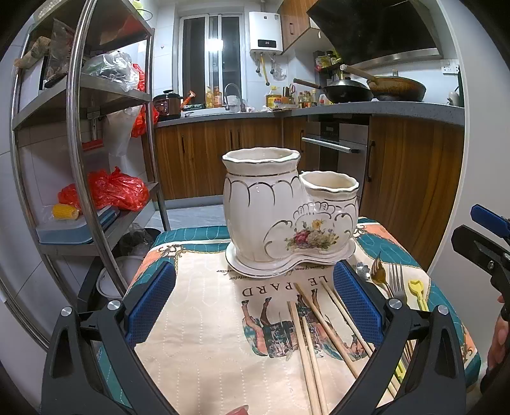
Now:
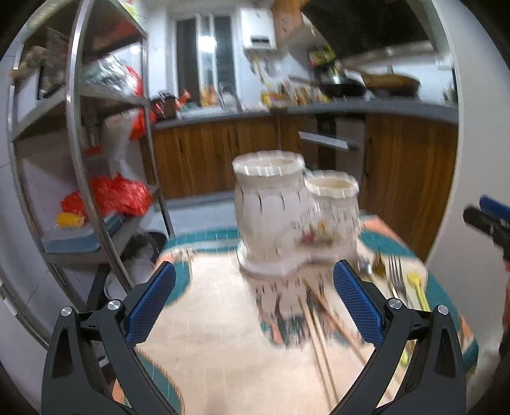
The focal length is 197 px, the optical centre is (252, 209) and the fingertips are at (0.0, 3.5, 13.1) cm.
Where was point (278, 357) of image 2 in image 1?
[262, 366]
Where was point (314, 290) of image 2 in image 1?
[306, 294]
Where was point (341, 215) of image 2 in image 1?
[338, 213]
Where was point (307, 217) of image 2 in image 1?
[301, 214]
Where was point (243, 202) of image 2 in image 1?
[230, 196]
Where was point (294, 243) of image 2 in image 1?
[285, 242]
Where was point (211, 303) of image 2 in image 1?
[195, 302]
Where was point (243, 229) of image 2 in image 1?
[231, 225]
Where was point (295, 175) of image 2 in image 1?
[288, 166]
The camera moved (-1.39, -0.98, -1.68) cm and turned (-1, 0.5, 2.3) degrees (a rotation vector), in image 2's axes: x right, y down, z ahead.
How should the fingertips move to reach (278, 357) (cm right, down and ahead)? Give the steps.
In image 1: (262, 366)
Lens distortion: too large to triangulate
Depth by eye ~ 15.3 cm
Right of the camera ~ 2.6 cm
Down from the camera ~ 14.6 cm
Offset = (right, down, depth) - fingertips = (2.6, 14.6, 15.3) - (0.0, 3.5, 13.1) = (2.6, 11.1, 2.2) cm
Between the fingers? no
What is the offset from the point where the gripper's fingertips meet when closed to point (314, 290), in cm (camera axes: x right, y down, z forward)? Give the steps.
In image 1: (306, 294)
Lens distortion: too large to triangulate
Depth by eye ~ 23.2 cm
Right of the camera ~ 8.1 cm
Down from the camera ~ 10.5 cm
Offset = (right, down, depth) - fingertips = (8.1, 10.5, 23.2) - (0.0, 3.5, 13.1) = (8.1, 7.0, 10.1) cm
Between the fingers? no
